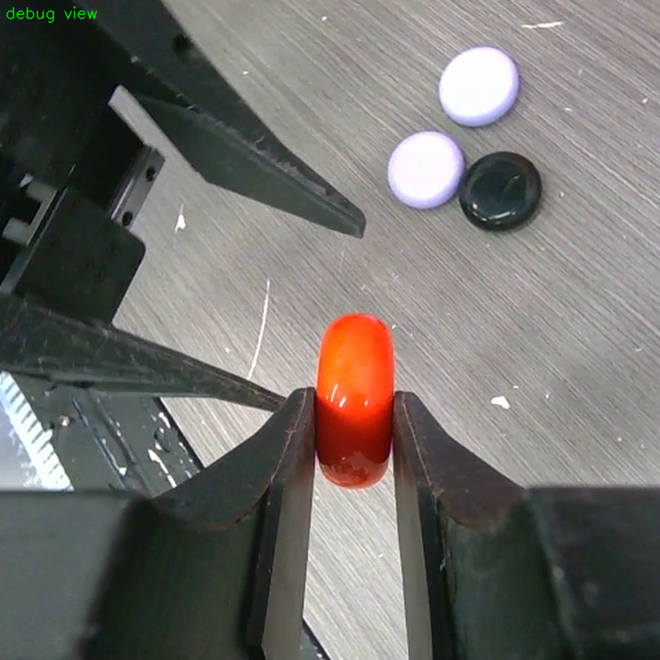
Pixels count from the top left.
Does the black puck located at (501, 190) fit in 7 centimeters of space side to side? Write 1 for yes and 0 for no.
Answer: 1
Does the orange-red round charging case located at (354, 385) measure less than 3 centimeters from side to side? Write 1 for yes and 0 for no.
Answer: 1
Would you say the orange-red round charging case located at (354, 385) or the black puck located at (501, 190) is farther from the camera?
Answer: the black puck
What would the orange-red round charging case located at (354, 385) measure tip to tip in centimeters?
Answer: 4.6 centimeters
